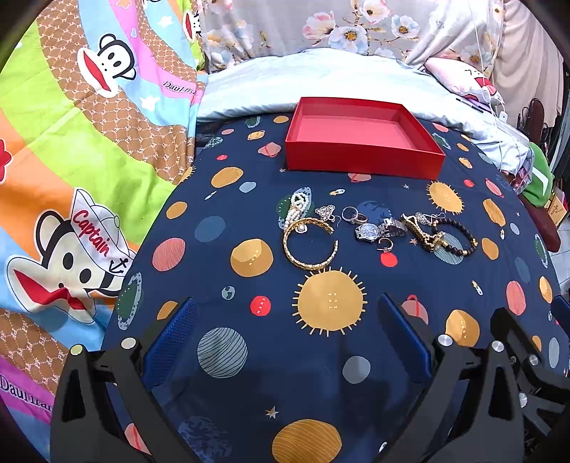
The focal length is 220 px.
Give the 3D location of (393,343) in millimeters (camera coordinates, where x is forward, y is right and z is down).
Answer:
(87, 53, 55)

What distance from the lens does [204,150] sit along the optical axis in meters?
0.407

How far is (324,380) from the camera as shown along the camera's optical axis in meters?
0.145

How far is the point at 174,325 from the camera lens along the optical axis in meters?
0.085

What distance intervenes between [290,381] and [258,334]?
50 mm

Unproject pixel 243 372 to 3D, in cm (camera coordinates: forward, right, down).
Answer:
(15.4, -3.5, 11.8)

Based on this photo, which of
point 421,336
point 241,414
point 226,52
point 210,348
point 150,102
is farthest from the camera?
point 226,52

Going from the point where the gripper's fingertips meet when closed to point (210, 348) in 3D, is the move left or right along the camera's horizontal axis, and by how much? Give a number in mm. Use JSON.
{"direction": "left", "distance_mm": 67}

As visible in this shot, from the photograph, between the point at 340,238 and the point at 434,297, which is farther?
the point at 340,238

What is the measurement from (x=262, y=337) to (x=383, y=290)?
0.121 meters

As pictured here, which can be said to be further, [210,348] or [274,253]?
[274,253]

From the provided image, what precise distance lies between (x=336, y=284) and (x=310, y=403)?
11.3cm

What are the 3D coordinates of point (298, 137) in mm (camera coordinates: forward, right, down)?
(388, 25, -179)

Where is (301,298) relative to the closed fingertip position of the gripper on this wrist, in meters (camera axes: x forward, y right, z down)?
(0.065, 0.015, 0.027)

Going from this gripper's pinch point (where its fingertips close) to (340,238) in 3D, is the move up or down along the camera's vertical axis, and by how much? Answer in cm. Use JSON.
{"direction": "up", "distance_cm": 2.7}

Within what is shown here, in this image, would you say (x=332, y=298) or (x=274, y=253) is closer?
(x=332, y=298)

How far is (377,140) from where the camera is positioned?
0.367 metres

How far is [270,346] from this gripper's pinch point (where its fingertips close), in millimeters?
75

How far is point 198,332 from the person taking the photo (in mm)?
178

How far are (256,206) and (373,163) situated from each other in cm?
17.4

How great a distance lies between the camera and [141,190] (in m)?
0.328

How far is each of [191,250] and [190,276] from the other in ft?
0.119

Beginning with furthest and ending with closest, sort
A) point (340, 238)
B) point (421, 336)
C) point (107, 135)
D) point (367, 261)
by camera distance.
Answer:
1. point (107, 135)
2. point (340, 238)
3. point (367, 261)
4. point (421, 336)

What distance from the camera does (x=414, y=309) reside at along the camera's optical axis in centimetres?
17.4

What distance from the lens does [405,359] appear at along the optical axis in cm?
7.2

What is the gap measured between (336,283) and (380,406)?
0.125m

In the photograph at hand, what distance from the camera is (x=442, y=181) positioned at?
283 mm
